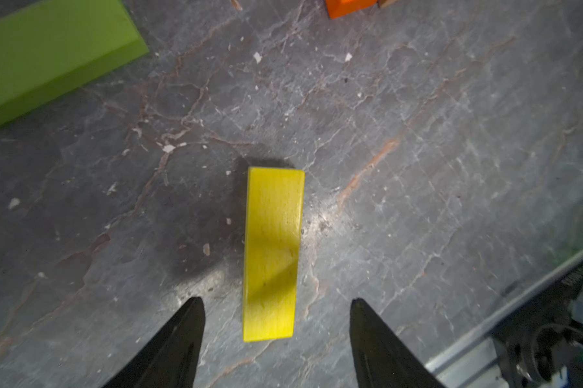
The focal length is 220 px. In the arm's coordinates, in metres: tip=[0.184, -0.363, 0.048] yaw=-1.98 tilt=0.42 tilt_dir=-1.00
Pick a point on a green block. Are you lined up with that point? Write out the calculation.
Green block: pixel (46, 49)
Spot straight below the gripper: (265, 285)
Offset right in the image ≈ -0.085 m
Offset up in the image ≈ 0.103 m
Image right, in the arm's axes = (cos(yaw), sin(yaw)) = (cos(-1.98), sin(-1.98)) = (-0.398, -0.917)
Image up, in the arm's axes = (-sin(yaw), cos(yaw)) = (0.917, -0.398)
Move = offset right · image right + offset up · image up = -0.085 · (-0.398, -0.917) + 0.103 · (0.917, -0.398) = (0.128, 0.037) m
New position = tip + move = (0.184, -0.363) + (0.128, 0.037) = (0.312, -0.326) m
Length of the move = √(0.128² + 0.037²) = 0.133 m
Lined up (within 0.02 m)? 0.133 ≥ 0.02, so no
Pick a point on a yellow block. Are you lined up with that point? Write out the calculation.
Yellow block: pixel (275, 185)
Spot straight below the gripper: (265, 285)
Offset right in the image ≈ 0.006 m
Offset up in the image ≈ 0.051 m
Image right, in the arm's axes = (cos(yaw), sin(yaw)) = (cos(-1.98), sin(-1.98)) = (-0.398, -0.917)
Image up, in the arm's axes = (-sin(yaw), cos(yaw)) = (0.917, -0.398)
Move = offset right · image right + offset up · image up = 0.006 · (-0.398, -0.917) + 0.051 · (0.917, -0.398) = (0.044, -0.026) m
New position = tip + move = (0.184, -0.363) + (0.044, -0.026) = (0.228, -0.389) m
Length of the move = √(0.044² + (-0.026)²) = 0.051 m
Lined up (within 0.02 m)? 0.051 ≥ 0.02, so no
